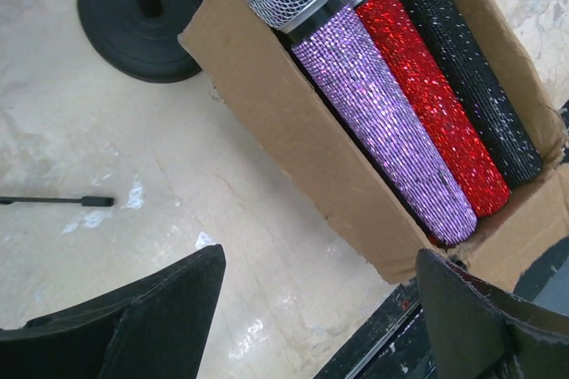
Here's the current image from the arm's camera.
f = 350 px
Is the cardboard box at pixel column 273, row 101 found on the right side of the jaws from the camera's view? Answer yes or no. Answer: No
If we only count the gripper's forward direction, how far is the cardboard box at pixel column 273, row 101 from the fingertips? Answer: 0.113 m
